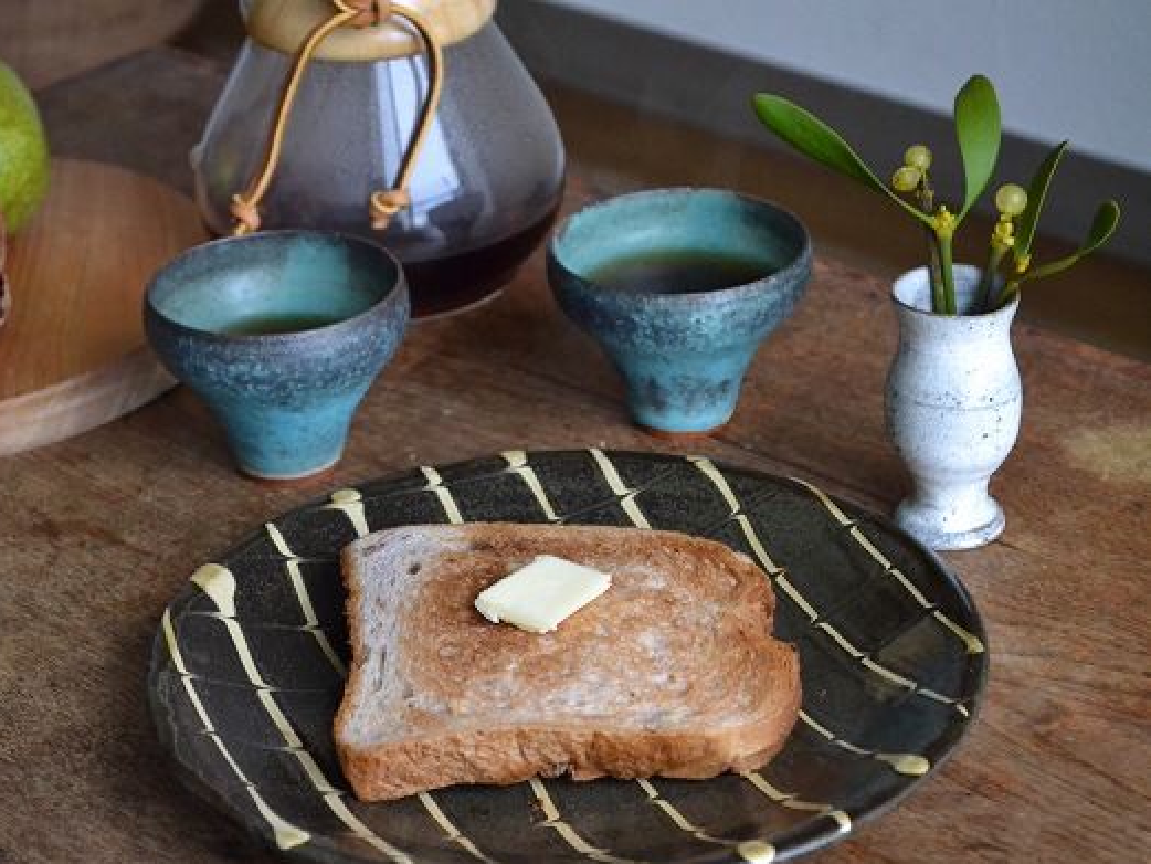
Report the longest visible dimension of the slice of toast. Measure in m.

My estimate is 0.124 m.

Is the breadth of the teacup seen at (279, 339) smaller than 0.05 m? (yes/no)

No.

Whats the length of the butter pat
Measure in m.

Best guess, 0.039 m.

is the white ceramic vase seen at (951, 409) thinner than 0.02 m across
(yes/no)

No.

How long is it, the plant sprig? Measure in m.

Estimated 0.109 m.

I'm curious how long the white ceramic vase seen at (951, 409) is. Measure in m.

close to 0.086 m

